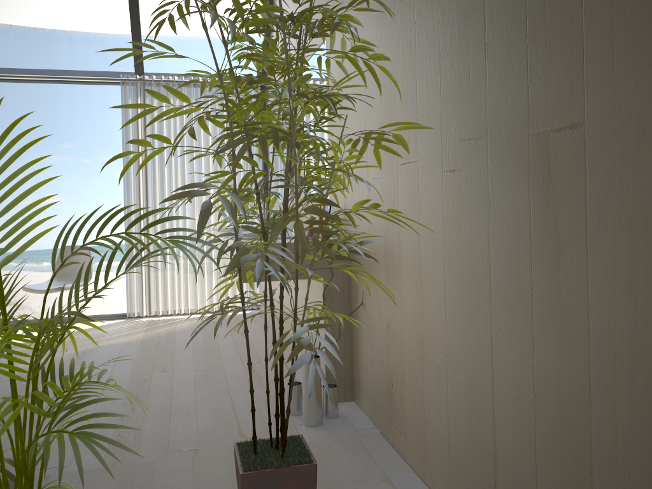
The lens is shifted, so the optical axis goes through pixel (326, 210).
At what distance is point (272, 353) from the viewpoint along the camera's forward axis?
1.38 m

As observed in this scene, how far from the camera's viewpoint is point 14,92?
13719mm

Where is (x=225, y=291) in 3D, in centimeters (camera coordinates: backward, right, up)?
(-171, -31, -25)

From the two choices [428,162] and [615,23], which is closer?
[615,23]

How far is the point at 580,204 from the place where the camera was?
1.12 metres

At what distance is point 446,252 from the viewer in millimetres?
1705

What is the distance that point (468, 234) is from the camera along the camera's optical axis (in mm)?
1564

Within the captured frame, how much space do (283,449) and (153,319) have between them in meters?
3.65

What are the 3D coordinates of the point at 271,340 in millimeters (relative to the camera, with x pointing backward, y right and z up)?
(-3991, -385, -918)

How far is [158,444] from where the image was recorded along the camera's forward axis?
2.26 m

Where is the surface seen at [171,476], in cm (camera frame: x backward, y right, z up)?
(-199, -54, -94)

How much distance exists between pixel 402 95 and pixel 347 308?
113 centimetres

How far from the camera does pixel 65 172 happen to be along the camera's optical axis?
1420cm

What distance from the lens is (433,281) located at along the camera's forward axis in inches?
70.8

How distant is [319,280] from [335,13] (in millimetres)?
629

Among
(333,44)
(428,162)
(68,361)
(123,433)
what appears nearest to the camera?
(333,44)

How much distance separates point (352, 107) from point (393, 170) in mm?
599

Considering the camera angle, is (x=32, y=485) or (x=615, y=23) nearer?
(x=615, y=23)

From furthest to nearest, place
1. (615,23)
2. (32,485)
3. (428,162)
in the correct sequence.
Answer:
(428,162), (32,485), (615,23)

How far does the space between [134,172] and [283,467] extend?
3866mm

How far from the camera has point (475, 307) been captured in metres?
1.54

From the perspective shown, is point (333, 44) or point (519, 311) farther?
point (333, 44)

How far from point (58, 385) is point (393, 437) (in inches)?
76.0
